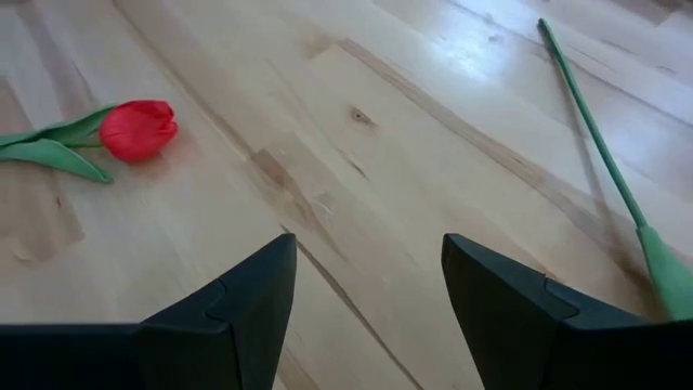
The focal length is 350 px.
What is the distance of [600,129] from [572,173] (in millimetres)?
44

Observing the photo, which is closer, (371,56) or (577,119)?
(577,119)

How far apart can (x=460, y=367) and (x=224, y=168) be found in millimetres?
168

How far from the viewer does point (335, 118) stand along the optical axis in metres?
0.233

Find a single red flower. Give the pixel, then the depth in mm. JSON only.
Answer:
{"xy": [138, 128], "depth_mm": 210}

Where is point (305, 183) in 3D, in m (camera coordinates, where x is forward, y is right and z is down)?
(0.208, -0.022, -0.007)

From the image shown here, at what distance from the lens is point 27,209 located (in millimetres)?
210

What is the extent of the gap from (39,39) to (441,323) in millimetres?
389

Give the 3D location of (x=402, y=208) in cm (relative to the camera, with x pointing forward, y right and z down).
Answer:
(19.7, 3.3, 0.8)

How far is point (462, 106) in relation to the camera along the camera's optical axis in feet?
0.768

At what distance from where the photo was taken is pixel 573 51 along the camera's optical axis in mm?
258

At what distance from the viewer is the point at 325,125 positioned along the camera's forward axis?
231mm

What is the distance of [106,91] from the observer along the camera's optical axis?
26.1cm

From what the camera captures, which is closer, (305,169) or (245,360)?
(245,360)

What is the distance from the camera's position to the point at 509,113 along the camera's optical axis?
0.230 metres

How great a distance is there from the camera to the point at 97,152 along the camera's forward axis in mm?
228

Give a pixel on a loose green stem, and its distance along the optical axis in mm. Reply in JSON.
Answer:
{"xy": [590, 128], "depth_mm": 216}

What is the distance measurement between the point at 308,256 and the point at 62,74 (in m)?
0.256
